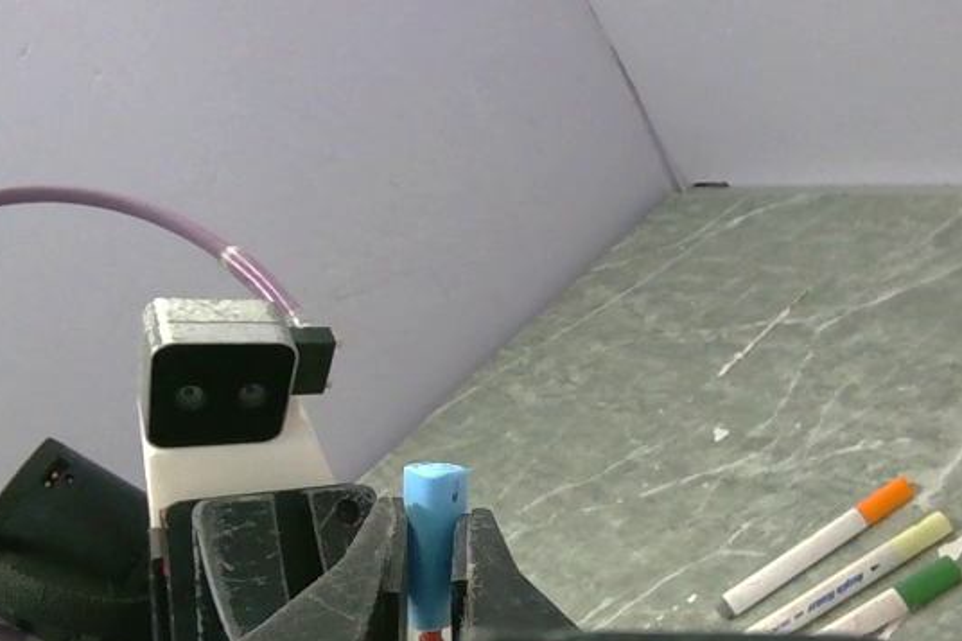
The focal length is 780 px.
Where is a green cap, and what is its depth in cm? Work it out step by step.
Position in the image: (939, 575)
Endpoints: (903, 599), (958, 564)
Apparent size = √((958 - 903)² + (599 - 564)²) = 65 px
Physical size ≈ 3.0 cm
Distance = focal length × physical size / apparent size = 780 × 3.0 / 65 = 36.0 cm
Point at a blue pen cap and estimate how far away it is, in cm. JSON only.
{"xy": [431, 480], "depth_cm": 14.2}
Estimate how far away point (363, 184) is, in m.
0.732
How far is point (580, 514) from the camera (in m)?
0.558
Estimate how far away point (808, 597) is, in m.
0.398
